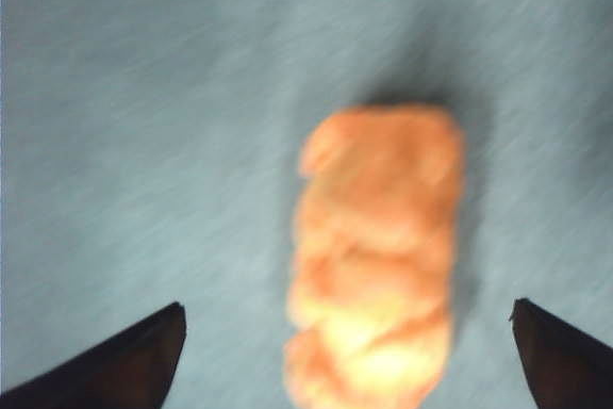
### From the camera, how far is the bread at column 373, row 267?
16.4 centimetres

